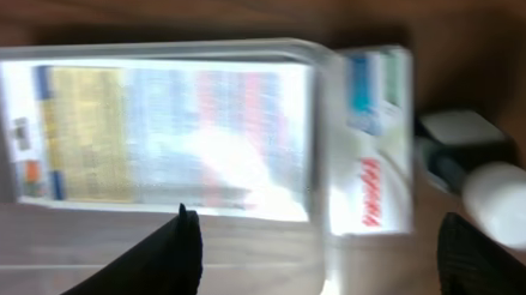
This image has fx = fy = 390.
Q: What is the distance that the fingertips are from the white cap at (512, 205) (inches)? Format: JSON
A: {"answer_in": 4.0}
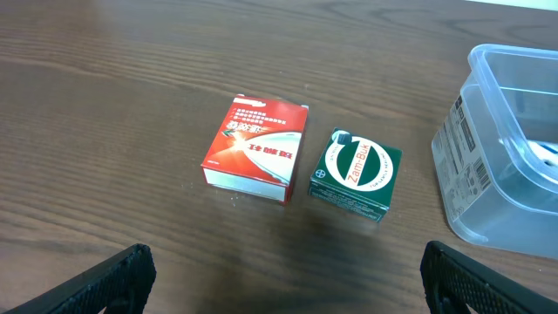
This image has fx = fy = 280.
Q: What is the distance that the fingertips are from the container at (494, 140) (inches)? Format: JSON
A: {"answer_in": 6.2}
